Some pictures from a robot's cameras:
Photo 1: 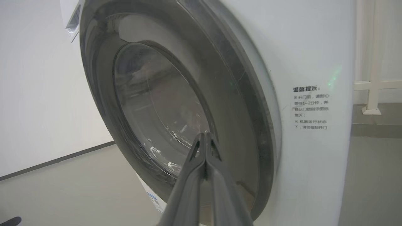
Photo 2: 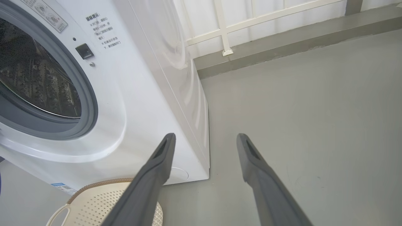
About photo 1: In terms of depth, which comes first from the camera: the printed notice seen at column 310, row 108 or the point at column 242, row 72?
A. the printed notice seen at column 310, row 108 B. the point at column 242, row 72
B. the point at column 242, row 72
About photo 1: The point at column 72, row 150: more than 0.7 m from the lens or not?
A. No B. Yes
B. Yes
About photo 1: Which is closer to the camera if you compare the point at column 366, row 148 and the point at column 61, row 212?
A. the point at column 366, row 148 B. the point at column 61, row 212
A. the point at column 366, row 148
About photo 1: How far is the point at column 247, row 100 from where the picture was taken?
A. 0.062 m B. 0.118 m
B. 0.118 m
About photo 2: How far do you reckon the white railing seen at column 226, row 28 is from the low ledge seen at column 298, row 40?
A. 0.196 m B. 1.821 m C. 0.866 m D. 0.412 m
D. 0.412 m
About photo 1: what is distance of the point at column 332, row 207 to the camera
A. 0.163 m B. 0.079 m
A. 0.163 m
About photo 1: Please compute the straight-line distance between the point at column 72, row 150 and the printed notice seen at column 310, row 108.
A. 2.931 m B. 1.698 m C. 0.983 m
B. 1.698 m
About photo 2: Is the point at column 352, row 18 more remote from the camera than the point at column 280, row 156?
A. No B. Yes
B. Yes
